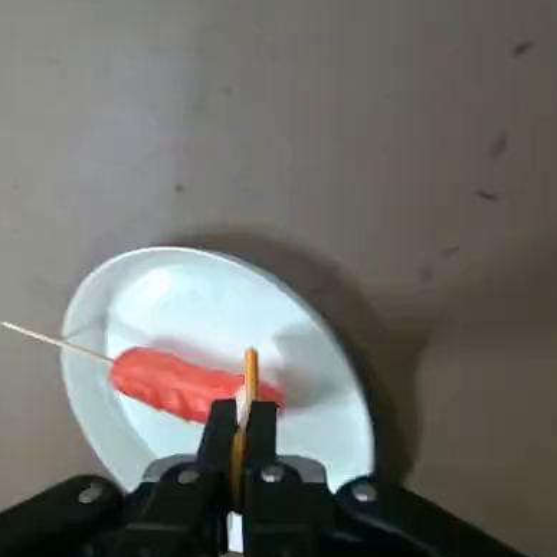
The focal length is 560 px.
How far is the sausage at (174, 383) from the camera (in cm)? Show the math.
True size ≈ 2.7 cm
Endpoints: (166, 411), (182, 358)
Apparent size = sqrt((182 - 166)^2 + (411 - 358)^2) = 55 px
Distance = focal length * true size / apparent size = 560 * 2.7 / 55 = 27.5 cm
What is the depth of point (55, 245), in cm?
32.6
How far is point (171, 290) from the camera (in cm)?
29.1
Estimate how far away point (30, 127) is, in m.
0.305
